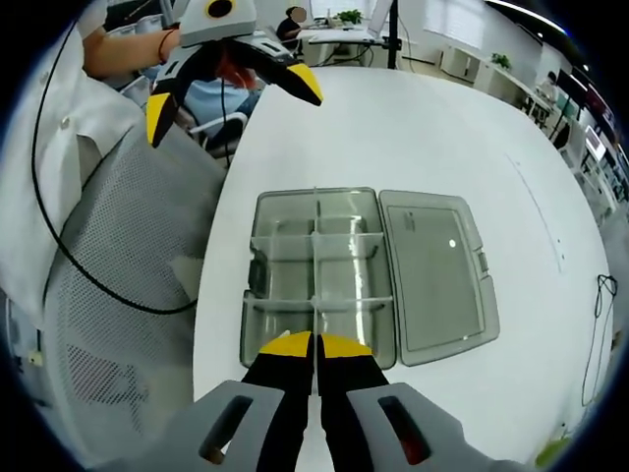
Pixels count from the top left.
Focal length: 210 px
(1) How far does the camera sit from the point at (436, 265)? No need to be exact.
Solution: 17 cm
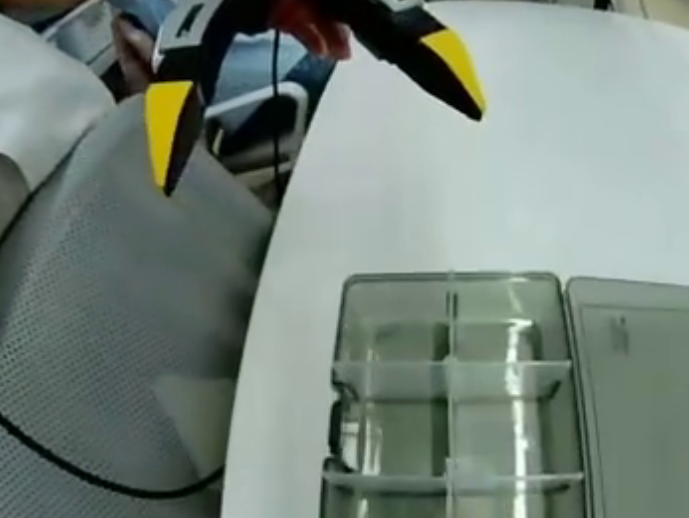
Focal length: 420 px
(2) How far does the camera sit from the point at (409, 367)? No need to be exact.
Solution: 19 cm
